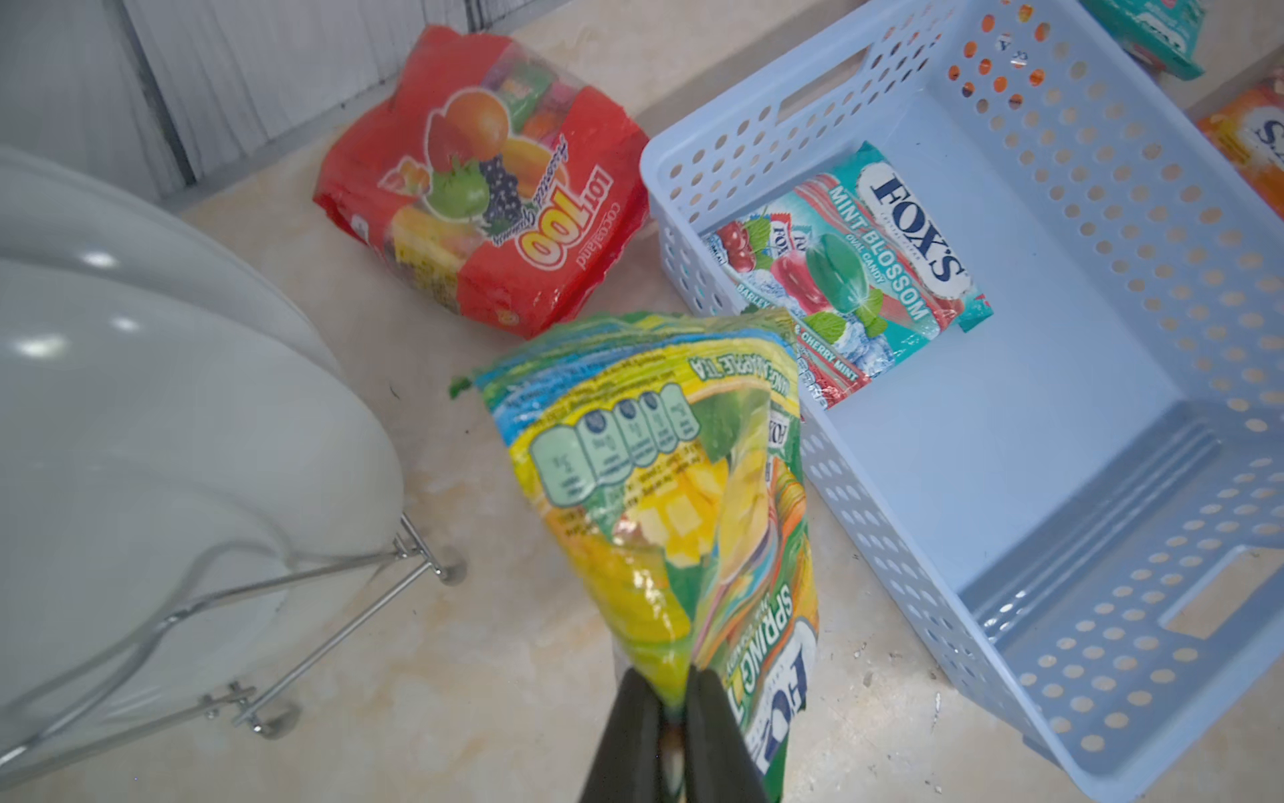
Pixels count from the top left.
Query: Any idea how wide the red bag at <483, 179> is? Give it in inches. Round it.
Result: Around 6 inches.
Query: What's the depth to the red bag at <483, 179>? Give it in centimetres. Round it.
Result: Around 24 centimetres.
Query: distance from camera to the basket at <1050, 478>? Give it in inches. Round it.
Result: Around 11 inches.
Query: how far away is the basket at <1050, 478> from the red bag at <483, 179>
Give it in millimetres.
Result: Around 365 millimetres.
